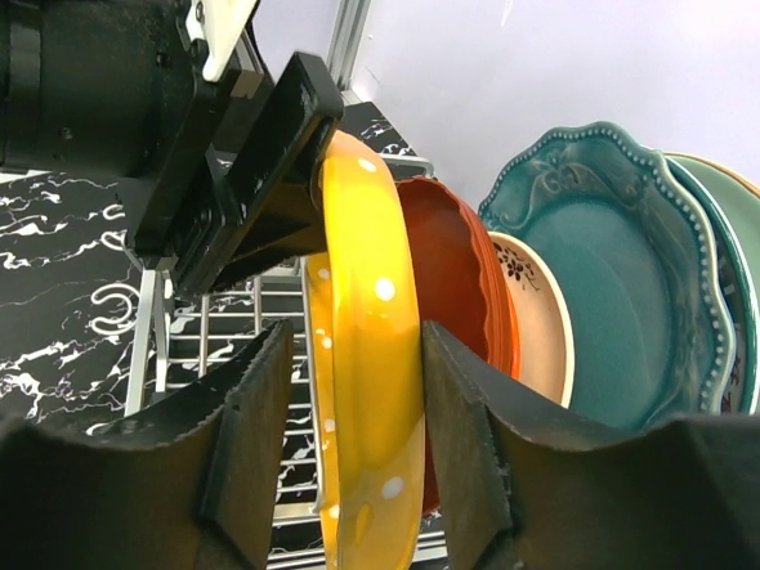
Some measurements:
<question>The dish rack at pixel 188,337, left of the hand or right of it?</question>
<answer>left</answer>
<question>How far across, left or right, is the mint green plate at pixel 746,210 from the jaws? (Unit: mm)</question>
<answer>right 169</answer>
<question>Does the TCP fall short of the mint green plate at pixel 746,210 after 200 mm along its heading?</question>
<answer>no</answer>
